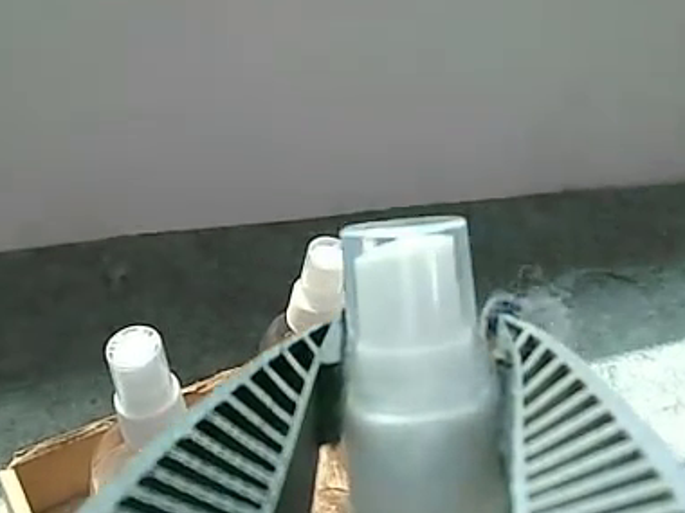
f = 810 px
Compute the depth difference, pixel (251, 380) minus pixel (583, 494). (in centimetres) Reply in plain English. Roughly 2.6 cm farther from the camera.
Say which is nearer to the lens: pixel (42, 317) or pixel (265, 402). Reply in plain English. Should be pixel (265, 402).
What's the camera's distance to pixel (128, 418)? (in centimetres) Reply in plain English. That's 27.7 cm.
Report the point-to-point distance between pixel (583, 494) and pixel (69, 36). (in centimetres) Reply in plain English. That's roughly 38.3 cm.
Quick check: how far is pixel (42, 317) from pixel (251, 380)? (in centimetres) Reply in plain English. Estimated: 36.9 cm.
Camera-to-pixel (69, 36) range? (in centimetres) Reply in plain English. 41.0 cm, roughly.
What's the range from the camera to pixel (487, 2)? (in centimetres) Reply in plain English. I'd say 48.3 cm.
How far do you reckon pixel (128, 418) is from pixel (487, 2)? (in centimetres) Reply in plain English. My estimate is 33.2 cm.
